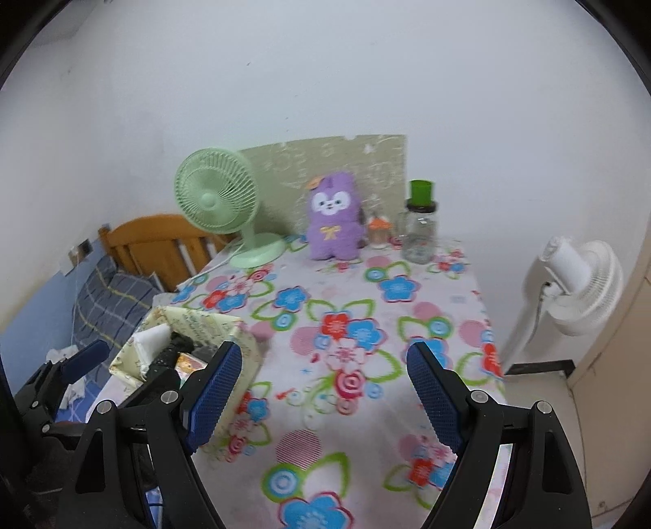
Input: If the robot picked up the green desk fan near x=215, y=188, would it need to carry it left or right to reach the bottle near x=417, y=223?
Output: right
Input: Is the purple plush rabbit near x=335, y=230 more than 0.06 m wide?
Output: Yes.
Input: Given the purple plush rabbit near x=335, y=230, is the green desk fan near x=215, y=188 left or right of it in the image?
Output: left
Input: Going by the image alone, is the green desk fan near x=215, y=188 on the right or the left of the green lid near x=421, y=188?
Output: left
